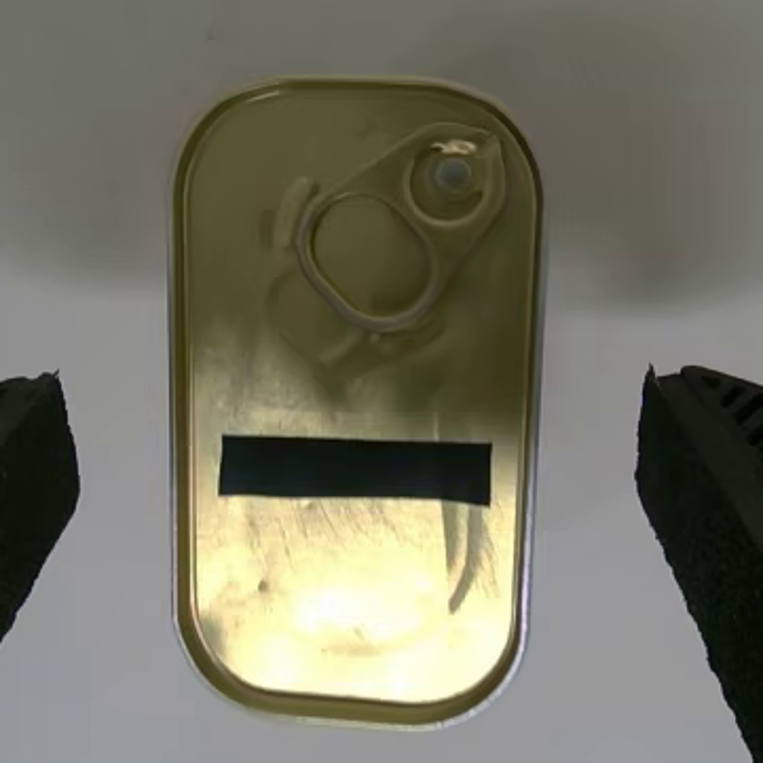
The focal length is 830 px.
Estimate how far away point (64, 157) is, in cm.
17.3
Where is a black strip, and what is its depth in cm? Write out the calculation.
Position in the image: (261, 466)
Edges: (223, 463), (489, 474)
Span in the image = √((489 − 223)² + (474 − 463)²) = 266 px
Real span ≈ 4.2 cm
Depth = focal length × real span ÷ span in the image = 830 × 4.2 ÷ 266 = 13.1 cm
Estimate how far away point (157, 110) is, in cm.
17.0
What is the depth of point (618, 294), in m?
0.168
